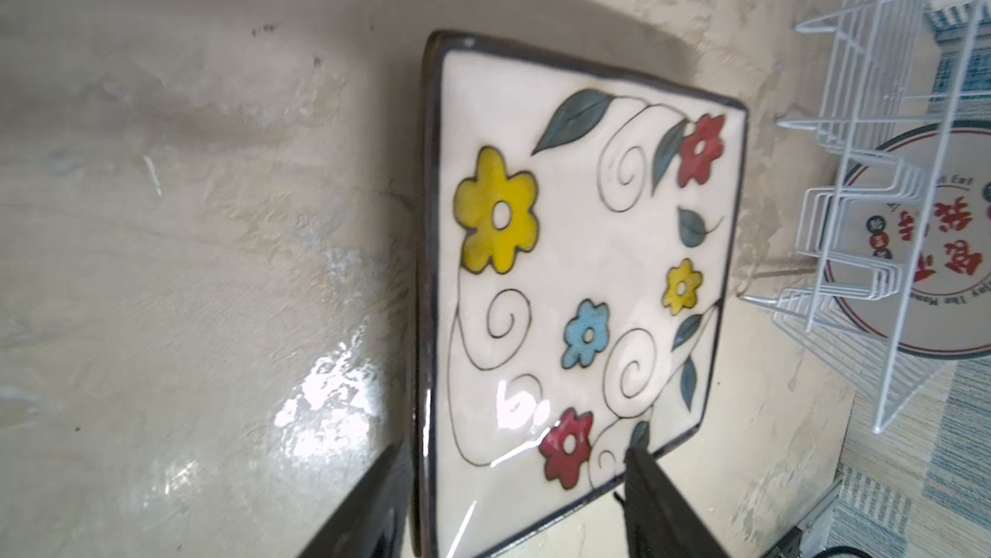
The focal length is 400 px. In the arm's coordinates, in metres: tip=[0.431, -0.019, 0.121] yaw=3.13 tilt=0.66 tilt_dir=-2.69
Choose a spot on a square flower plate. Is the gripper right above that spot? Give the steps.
Square flower plate: at (583, 161)
Where the gripper would land: (419, 360)
Offset right in the image ≈ 0.079 m
Offset up in the image ≈ 0.068 m
Image right, in the arm's axes = (cos(yaw), sin(yaw)) = (cos(3.13), sin(3.13)) = (-1.000, 0.012)
Image up, in the arm's axes = (-sin(yaw), cos(yaw)) = (-0.012, -1.000)
Move = offset right × image right + offset up × image up = 0.079 × (-1.000, 0.012) + 0.068 × (-0.012, -1.000) = (-0.080, -0.067) m
Target = tip + move = (0.431, -0.019) + (-0.080, -0.067) = (0.351, -0.086) m
Length of the move = √((-0.080)² + (-0.067)²) = 0.104 m
Lined up (within 0.02 m)? 0.104 ≥ 0.02, so no
